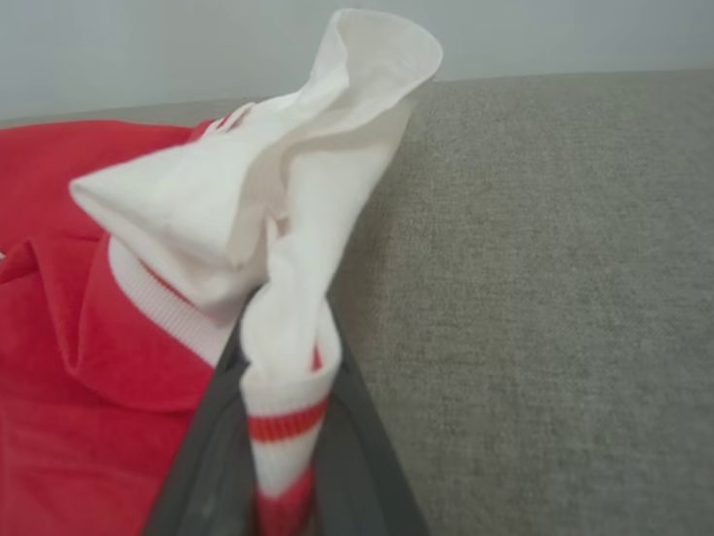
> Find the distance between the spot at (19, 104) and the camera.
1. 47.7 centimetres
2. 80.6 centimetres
1.
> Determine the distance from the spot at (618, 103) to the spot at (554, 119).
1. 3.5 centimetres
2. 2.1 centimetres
1.
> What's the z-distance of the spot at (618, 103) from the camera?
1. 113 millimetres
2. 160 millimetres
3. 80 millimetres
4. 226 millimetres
4.
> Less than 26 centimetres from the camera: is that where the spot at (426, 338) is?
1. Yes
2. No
1.
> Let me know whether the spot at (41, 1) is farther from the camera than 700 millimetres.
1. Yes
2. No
2.
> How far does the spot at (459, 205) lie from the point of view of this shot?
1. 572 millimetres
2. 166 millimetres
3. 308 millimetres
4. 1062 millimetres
2.
